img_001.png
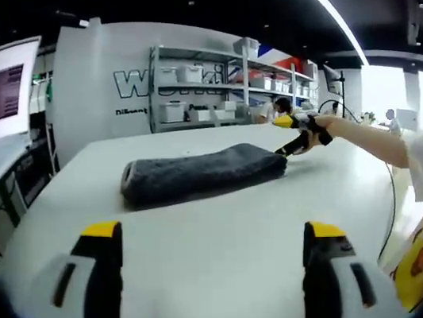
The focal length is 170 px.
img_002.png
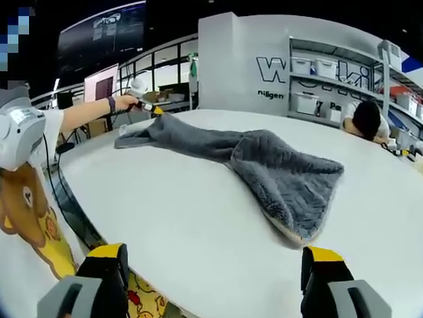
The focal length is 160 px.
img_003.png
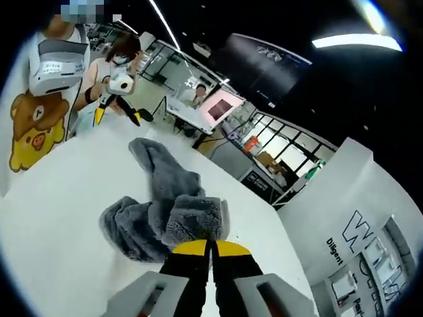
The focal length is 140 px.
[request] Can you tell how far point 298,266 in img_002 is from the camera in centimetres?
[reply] 11.9 cm
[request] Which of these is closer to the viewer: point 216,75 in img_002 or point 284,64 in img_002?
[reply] point 284,64 in img_002
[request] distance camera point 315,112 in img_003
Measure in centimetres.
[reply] 271.8 cm
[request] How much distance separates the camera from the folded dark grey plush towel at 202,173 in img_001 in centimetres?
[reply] 30.2 cm
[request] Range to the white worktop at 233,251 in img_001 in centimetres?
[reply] 17.3 cm
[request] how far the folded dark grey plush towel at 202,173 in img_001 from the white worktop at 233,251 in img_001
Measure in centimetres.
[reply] 15.8 cm
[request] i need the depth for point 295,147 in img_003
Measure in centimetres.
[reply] 381.3 cm
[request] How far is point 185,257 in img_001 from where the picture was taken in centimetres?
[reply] 16.6 cm
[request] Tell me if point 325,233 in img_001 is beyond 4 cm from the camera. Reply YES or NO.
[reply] YES
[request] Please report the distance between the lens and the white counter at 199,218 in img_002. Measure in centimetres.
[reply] 19.7 cm
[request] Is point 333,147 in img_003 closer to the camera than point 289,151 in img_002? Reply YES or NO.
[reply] NO
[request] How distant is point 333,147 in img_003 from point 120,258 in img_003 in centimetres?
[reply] 401.2 cm
